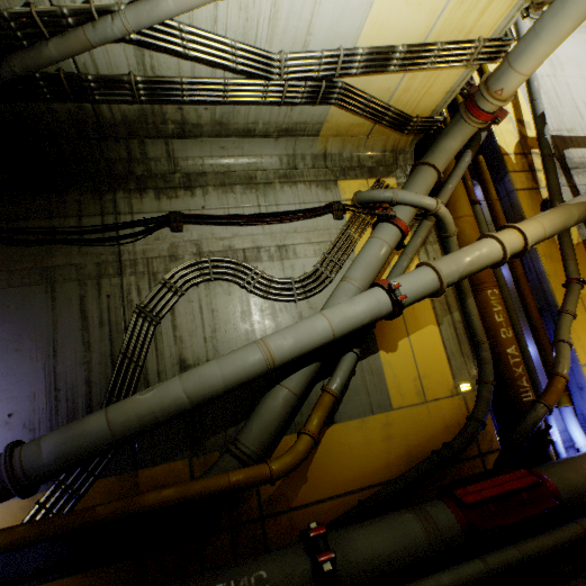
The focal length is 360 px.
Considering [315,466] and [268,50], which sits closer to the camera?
[268,50]

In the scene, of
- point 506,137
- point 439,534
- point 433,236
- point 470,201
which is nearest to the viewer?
point 439,534

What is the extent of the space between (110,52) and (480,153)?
25.2 feet

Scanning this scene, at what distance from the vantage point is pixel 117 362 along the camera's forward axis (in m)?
5.37

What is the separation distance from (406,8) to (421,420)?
618 cm

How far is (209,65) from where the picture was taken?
504 cm

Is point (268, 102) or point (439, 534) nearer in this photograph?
point (439, 534)

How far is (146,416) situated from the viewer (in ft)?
13.9

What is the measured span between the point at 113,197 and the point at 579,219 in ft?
28.0

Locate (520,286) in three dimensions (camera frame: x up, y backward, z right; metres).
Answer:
(0.13, -7.66, 4.83)

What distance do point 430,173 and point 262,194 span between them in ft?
10.5

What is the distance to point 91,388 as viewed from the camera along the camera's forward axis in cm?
527

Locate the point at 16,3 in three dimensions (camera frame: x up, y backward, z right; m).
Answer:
(3.09, -3.89, -2.97)

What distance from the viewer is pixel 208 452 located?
17.6 feet

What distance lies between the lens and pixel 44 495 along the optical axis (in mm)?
4736

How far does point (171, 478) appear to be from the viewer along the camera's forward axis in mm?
5168

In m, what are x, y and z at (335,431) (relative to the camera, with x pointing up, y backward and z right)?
(-2.27, -5.86, 0.70)

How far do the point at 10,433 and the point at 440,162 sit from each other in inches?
328

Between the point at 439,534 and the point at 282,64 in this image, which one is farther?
the point at 282,64

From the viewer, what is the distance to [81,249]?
5.80 metres

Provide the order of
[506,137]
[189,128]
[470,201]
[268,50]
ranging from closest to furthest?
[268,50] → [189,128] → [470,201] → [506,137]

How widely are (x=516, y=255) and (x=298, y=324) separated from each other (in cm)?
438

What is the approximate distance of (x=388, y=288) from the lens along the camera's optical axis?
5.31m
